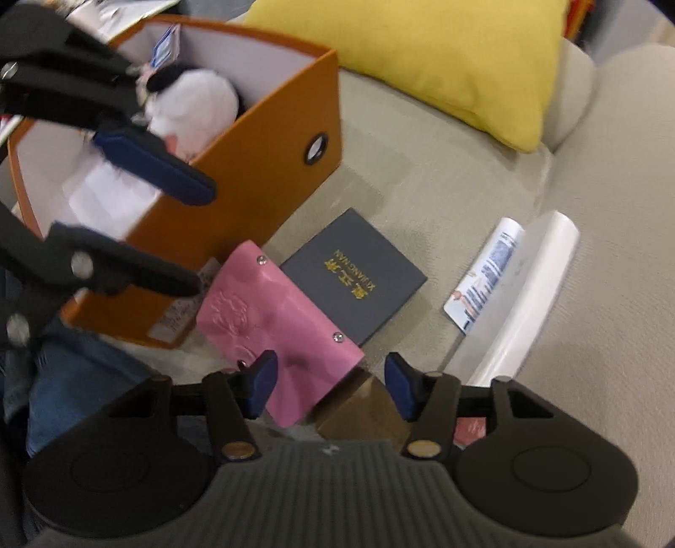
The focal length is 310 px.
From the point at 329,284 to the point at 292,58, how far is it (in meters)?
0.179

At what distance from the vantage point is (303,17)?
30.7 centimetres

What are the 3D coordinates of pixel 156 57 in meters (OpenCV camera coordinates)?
(-0.191, -0.241, 0.226)

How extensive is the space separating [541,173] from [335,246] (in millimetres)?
291

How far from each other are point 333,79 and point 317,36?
227 millimetres

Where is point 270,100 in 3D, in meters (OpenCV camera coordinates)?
(-0.037, -0.103, 0.151)

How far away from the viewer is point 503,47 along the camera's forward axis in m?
0.232

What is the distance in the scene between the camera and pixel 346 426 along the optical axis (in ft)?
0.571

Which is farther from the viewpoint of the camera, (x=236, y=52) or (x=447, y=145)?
(x=447, y=145)

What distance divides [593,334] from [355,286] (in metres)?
0.165

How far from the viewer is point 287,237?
262 millimetres

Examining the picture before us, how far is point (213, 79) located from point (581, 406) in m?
0.362

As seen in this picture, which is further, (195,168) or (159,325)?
(159,325)

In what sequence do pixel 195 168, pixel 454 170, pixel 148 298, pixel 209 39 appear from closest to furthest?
pixel 195 168
pixel 148 298
pixel 209 39
pixel 454 170

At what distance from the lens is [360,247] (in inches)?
8.86

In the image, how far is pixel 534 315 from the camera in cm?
18.8

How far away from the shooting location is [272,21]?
1.089 ft

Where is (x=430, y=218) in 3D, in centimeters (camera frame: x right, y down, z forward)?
(8.5, -6.1, 27.4)

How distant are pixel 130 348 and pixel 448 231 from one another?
0.300 metres

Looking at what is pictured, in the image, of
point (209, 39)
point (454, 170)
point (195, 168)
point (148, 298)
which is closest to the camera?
point (195, 168)

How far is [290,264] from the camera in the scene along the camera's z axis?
0.220 m

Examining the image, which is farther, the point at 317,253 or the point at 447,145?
the point at 447,145

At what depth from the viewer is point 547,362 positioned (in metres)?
0.170
